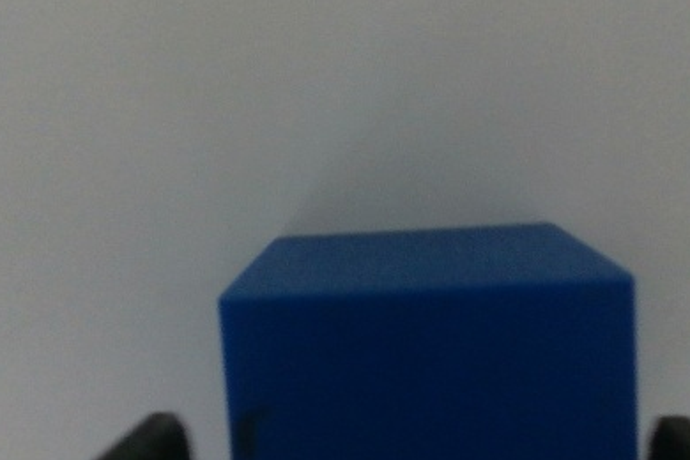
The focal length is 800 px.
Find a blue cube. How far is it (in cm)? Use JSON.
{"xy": [429, 398], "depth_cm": 10.9}
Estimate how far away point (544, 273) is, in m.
0.112
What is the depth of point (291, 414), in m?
0.109
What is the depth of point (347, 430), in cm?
10.9
